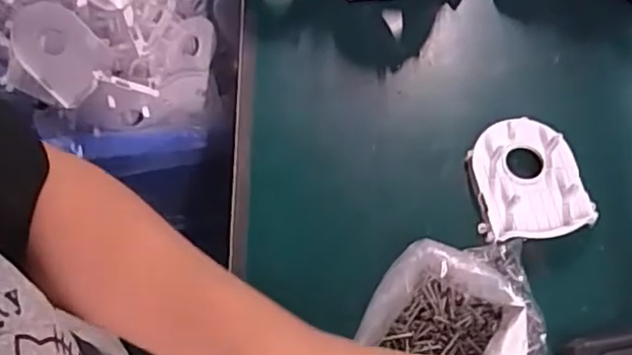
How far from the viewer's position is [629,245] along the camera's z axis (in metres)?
0.394

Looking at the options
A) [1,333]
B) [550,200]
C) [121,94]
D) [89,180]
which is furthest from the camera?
[121,94]

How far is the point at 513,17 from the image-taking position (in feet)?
1.544

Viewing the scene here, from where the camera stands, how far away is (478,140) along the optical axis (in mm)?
417

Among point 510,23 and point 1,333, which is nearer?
point 1,333

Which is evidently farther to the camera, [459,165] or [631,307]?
[459,165]

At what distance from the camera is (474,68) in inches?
17.77

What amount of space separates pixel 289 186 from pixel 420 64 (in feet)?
0.419

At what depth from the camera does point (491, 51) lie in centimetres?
45.9

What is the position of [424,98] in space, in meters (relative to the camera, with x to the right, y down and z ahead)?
(0.074, -0.052, 0.440)

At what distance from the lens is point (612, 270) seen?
1.265ft

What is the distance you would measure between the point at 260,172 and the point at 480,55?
0.176 meters

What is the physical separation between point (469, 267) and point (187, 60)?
0.387 m

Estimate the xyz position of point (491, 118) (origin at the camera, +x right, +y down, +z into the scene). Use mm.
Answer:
(116, -38, 428)

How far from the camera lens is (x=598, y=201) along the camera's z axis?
404 millimetres

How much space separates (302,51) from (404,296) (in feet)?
0.644

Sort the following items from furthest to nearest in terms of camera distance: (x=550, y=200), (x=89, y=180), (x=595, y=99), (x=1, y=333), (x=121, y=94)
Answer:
1. (x=121, y=94)
2. (x=595, y=99)
3. (x=550, y=200)
4. (x=89, y=180)
5. (x=1, y=333)

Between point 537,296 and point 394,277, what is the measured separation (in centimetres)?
8.8

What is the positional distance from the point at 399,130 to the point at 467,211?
0.236ft

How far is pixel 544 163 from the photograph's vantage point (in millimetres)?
403

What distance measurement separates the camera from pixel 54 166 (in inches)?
13.64

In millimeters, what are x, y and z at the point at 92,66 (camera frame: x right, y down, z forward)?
(-193, -94, 561)

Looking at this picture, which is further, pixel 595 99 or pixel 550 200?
pixel 595 99
